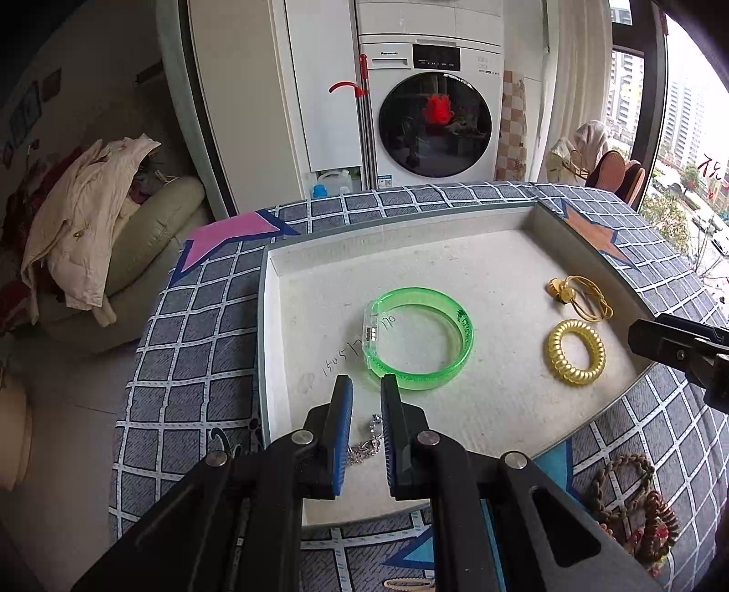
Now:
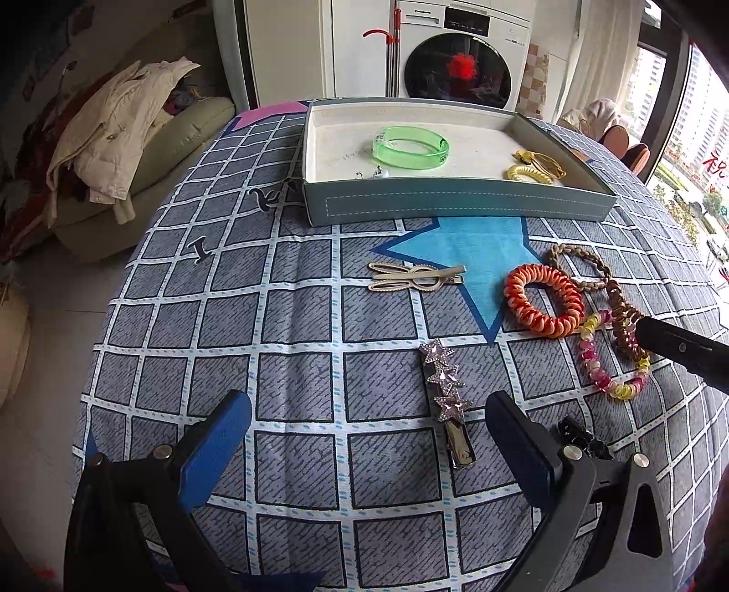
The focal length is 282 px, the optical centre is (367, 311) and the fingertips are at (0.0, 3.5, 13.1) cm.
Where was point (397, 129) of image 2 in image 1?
[394, 292]
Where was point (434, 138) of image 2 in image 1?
[449, 304]
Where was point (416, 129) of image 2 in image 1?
[421, 289]
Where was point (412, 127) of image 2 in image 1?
[414, 281]
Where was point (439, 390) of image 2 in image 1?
out of view
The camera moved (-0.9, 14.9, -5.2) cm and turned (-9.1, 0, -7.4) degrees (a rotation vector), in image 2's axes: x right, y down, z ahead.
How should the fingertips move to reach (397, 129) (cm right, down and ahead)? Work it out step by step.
In image 1: (394, 292)
Lens distortion: too large to triangulate
Depth ≈ 24.3 cm
Right of the camera ≈ 3.0 cm
Down from the camera ≈ -18.7 cm
From the fingertips = (right, down, depth) - fingertips = (3.0, -18.7, 24.3) - (0.0, 3.5, 13.1) = (3.0, -22.2, 11.2) cm
If I closed now, would that point be between the fingertips? no
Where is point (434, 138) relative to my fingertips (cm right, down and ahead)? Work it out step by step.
In image 1: (449, 304)
Lens distortion: too large to triangulate
Depth ≈ 23.9 cm
Right of the camera ≈ 6.8 cm
Down from the camera ≈ -17.5 cm
From the fingertips = (right, down, depth) - fingertips = (6.8, -17.5, 23.9) - (0.0, 3.5, 13.1) = (6.8, -21.0, 10.8) cm
If I closed now, would that point be between the fingertips? no
